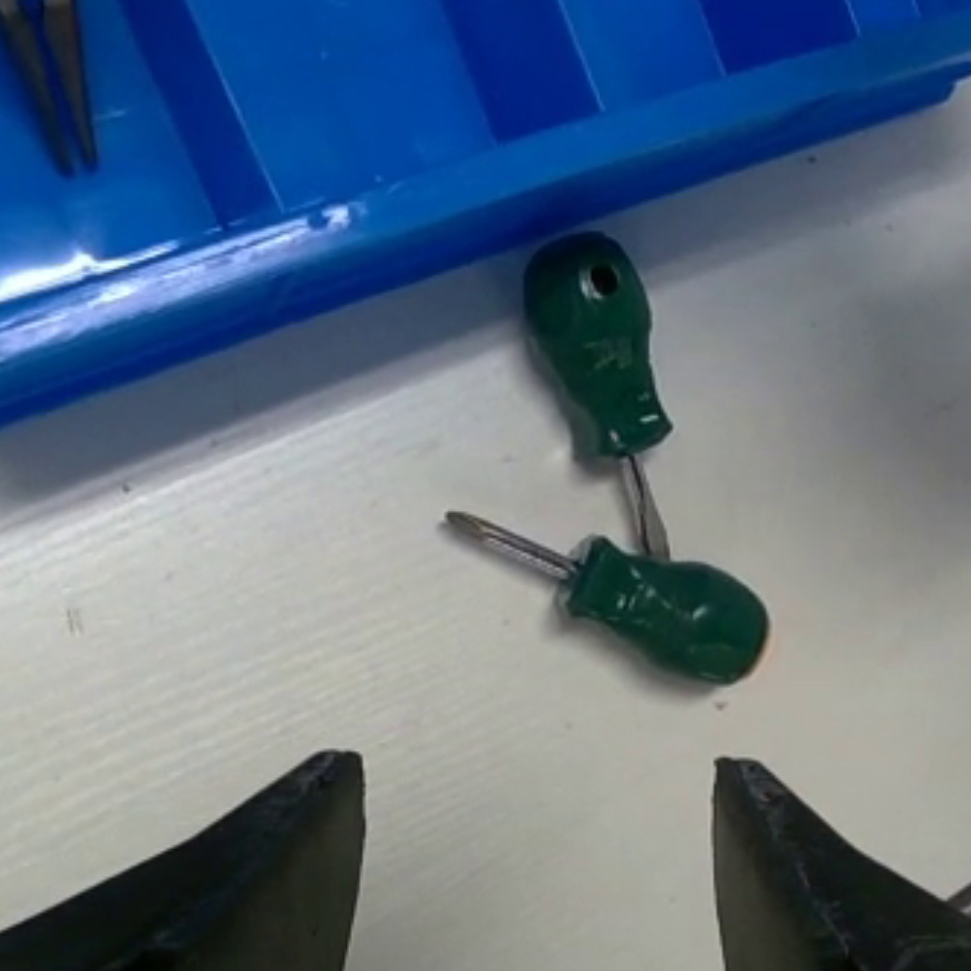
> After a horizontal mirror of the image, is the screwdriver seen at 586,299 found to the left or right of the pliers seen at 27,21?
Left.
> Sliding a ruler held flat across the picture from its bottom edge upward, which of the pliers seen at 27,21 or the screwdriver seen at 586,299 does the ruler reach first?
The screwdriver.
> Would taping a card over the left half of the image leave the pliers seen at 27,21 mostly uncovered?
No.
